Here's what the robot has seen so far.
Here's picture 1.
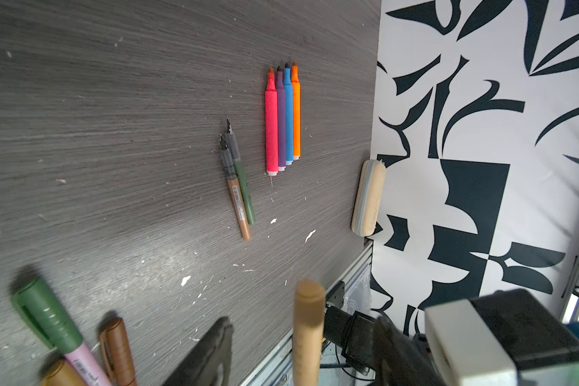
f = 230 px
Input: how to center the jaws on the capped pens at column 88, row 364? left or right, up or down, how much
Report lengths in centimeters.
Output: 16.2 cm left, then 9.9 cm down
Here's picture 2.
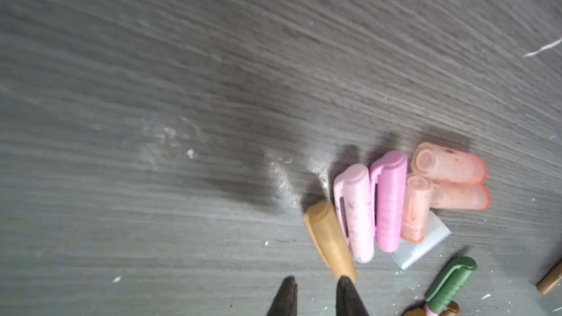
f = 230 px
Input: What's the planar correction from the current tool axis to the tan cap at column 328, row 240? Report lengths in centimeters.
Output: 0.7 cm right, then 0.9 cm up
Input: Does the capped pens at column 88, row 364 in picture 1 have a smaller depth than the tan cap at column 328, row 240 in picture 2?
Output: No
